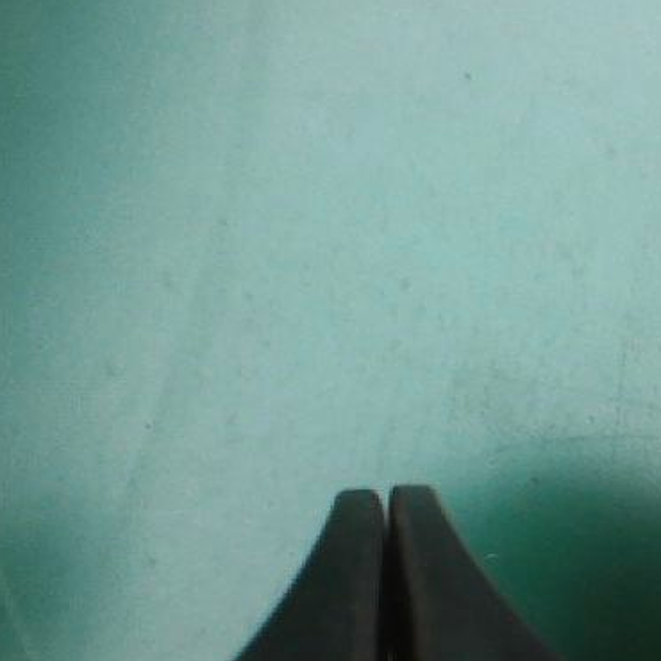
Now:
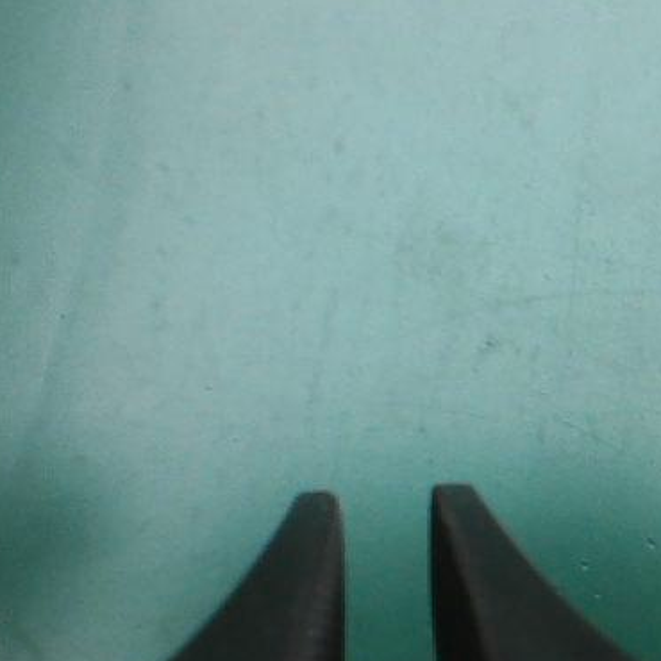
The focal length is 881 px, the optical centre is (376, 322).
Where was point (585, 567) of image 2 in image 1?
out of view
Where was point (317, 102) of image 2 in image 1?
[388, 244]
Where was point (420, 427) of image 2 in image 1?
hidden
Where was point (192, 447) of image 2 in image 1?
[251, 558]
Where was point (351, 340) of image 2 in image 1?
[404, 465]
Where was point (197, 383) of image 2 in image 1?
[261, 497]
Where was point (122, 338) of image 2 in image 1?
[197, 450]
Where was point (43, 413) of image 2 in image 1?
[121, 516]
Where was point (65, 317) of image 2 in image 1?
[149, 426]
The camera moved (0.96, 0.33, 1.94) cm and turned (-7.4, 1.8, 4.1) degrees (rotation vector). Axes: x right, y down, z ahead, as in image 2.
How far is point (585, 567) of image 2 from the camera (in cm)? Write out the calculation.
Match in image 1: out of view, so can't triangulate
Estimated depth ≈ 29.9 cm
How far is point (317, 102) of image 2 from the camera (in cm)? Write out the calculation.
Match in image 1: (388, 244)
Lens distortion: small
Corrected for the turn = (388, 244) rotated by (7.4, -1.8, -4.1) degrees = (350, 128)
Shift in x = 350 - 317 = 33 px
Pixels from centre = 350 - 376 = -26 px
Depth = (focal length · move right - pixels from centre · move ahead) / shift = (881 · 0.96 - (-26) · 1.94) / 33 = (845.76 - (-50.44)) / 33 = 896.2 / 33 = 27.2 cm
